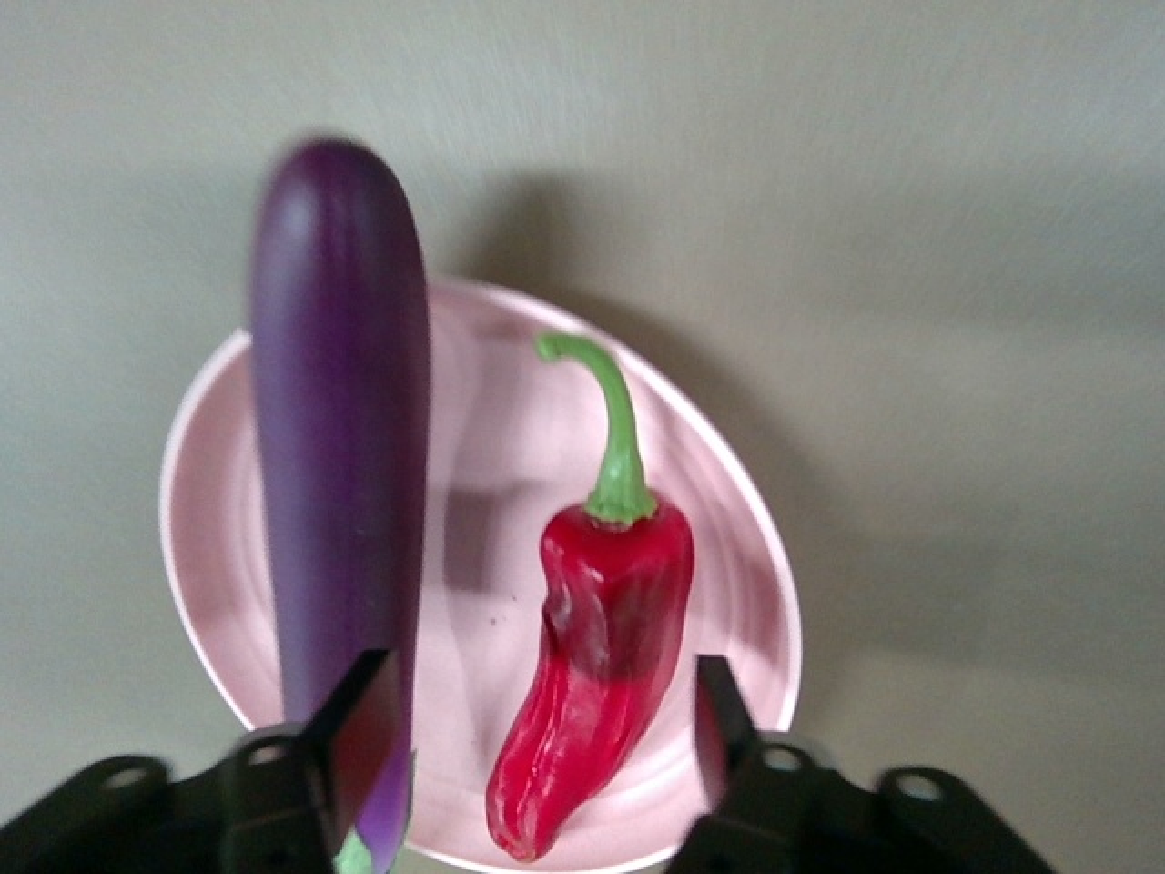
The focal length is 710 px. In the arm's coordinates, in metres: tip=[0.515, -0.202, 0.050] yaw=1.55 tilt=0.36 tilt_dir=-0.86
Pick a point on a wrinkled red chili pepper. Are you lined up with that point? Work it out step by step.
Wrinkled red chili pepper: at (599, 678)
Going straight down, the gripper lands at: (562, 673)
Error right in the picture ≈ 0.010 m
Error up in the picture ≈ 0.002 m
Picture right, in the arm's axes = (cos(yaw), sin(yaw)) = (cos(1.55), sin(1.55)) = (0.021, 1.000)
Picture up, in the arm's axes = (-sin(yaw), cos(yaw)) = (-1.000, 0.021)
Move = error right × picture right + error up × picture up = 0.010 × (0.021, 1.000) + 0.002 × (-1.000, 0.021) = (-0.002, 0.010) m
Target = tip + move = (0.515, -0.202) + (-0.002, 0.010) = (0.513, -0.192) m
Distance to move = √((-0.002)² + 0.010²) = 0.010 m
Lined up (within 0.02 m)? 0.010 < 0.02, so yes
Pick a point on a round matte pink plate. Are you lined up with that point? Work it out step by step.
Round matte pink plate: at (738, 547)
Going straight down, the gripper lands at: (562, 673)
Error right in the picture ≈ 0.040 m
Error up in the picture ≈ 0.030 m
Picture right, in the arm's axes = (cos(yaw), sin(yaw)) = (cos(1.55), sin(1.55)) = (0.021, 1.000)
Picture up, in the arm's axes = (-sin(yaw), cos(yaw)) = (-1.000, 0.021)
Move = error right × picture right + error up × picture up = 0.040 × (0.021, 1.000) + 0.030 × (-1.000, 0.021) = (-0.029, 0.041) m
Target = tip + move = (0.515, -0.202) + (-0.029, 0.041) = (0.486, -0.161) m
Distance to move = √((-0.029)² + 0.041²) = 0.050 m
Lined up (within 0.02 m)? 0.050 ≥ 0.02, so no
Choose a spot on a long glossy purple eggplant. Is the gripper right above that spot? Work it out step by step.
Long glossy purple eggplant: at (337, 457)
Going straight down, the gripper lands at: (562, 673)
Error right in the picture ≈ -0.041 m
Error up in the picture ≈ 0.062 m
Picture right, in the arm's axes = (cos(yaw), sin(yaw)) = (cos(1.55), sin(1.55)) = (0.021, 1.000)
Picture up, in the arm's axes = (-sin(yaw), cos(yaw)) = (-1.000, 0.021)
Move = error right × picture right + error up × picture up = -0.041 × (0.021, 1.000) + 0.062 × (-1.000, 0.021) = (-0.063, -0.040) m
Target = tip + move = (0.515, -0.202) + (-0.063, -0.040) = (0.452, -0.242) m
Distance to move = √((-0.063)² + (-0.040)²) = 0.075 m
Lined up (within 0.02 m)? 0.075 ≥ 0.02, so no
